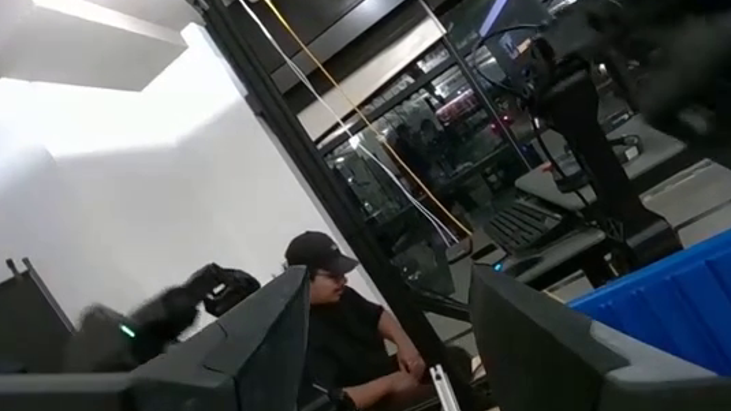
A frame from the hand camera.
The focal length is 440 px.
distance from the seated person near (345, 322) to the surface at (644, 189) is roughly 0.91 m
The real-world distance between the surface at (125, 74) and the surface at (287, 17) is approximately 1.28 m.
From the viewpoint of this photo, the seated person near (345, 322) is 1.43 m away.
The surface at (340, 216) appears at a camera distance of 0.73 m.
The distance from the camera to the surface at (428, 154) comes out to 3.62 m.
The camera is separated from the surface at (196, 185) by 3.38 m.
